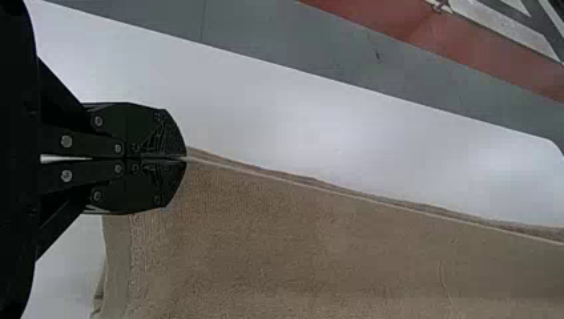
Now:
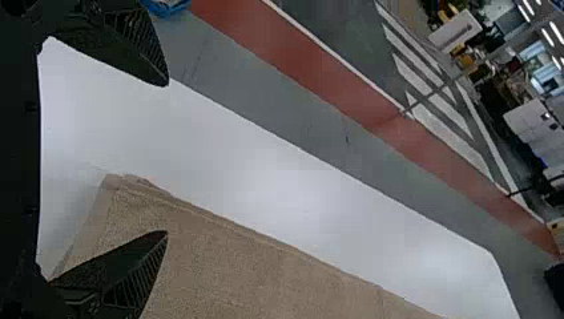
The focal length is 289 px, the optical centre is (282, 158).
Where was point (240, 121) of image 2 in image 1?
[253, 67]
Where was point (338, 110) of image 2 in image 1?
[363, 26]
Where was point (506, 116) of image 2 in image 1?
out of view
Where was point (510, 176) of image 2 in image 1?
out of view
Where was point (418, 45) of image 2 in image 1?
out of view
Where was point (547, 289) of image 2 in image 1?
out of view
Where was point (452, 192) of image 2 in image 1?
[508, 85]
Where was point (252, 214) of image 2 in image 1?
[286, 156]
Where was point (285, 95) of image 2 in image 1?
[302, 24]
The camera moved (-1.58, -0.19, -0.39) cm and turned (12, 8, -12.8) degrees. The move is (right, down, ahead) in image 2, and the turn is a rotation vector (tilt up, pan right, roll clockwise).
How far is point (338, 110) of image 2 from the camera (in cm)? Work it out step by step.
Same point in image 1: (363, 26)
Lens distortion: small
Without the rotation = (363, 26) rotated by (-12, -8, 12.8) degrees = (336, 111)
Shift in x = 336 − 338 = -2 px, too small to triangulate
Estimated depth ≈ 245.8 cm
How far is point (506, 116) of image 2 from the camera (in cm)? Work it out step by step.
Same point in image 1: out of view, so can't triangulate
Estimated depth ≈ 675.8 cm
